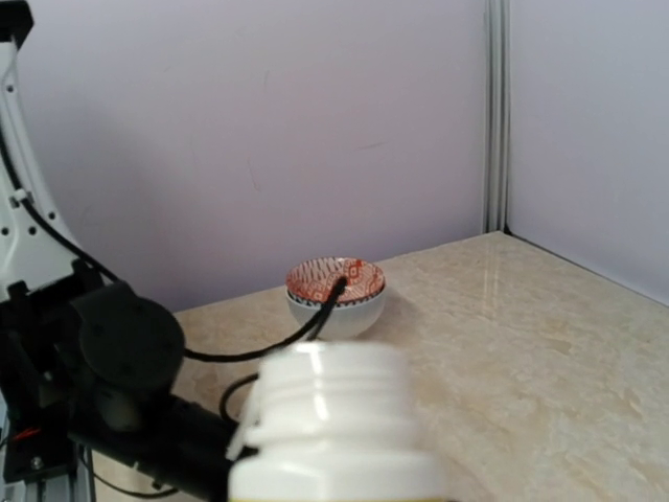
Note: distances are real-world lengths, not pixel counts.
* **direct distance point [442, 247]–point [180, 69]:** 19.8 inches
* **direct distance point [644, 64]–point [85, 54]:** 28.8 inches
* **direct distance point [425, 205]–point [28, 145]:** 27.6 inches
* **farther from camera (point [180, 69] vs point [442, 247]):** point [442, 247]
* **point [425, 205] depth value:** 36.3 inches
* **farthest of point [28, 145] and point [218, 90]:** point [218, 90]
* **estimated depth of point [85, 54]:** 24.3 inches
* **measured depth of point [644, 64]:** 24.8 inches
